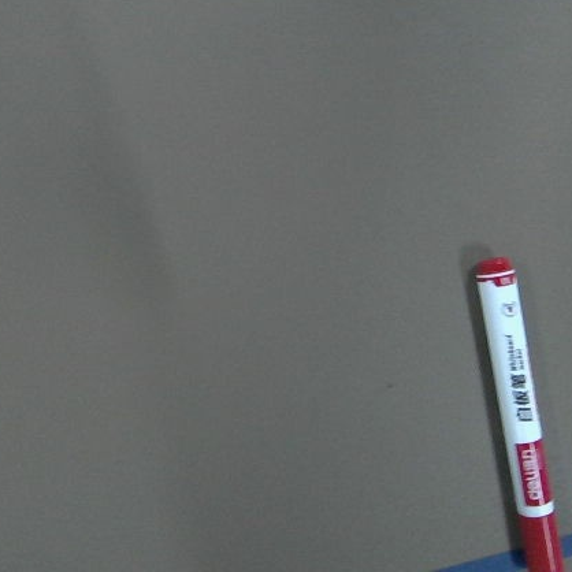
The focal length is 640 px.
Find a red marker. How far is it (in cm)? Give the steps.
Location: (497, 277)
Edges: (501, 419), (536, 413)
Size in pixels = sqrt((536 - 501)^2 + (419 - 413)^2) = 36 px
Actual size ≈ 1.4 cm
Depth = focal length * actual size / size in pixels = 640 * 1.4 / 36 = 24.9 cm
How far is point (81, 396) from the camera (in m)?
0.257
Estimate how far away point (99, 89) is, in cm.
25.5
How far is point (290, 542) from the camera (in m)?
0.277
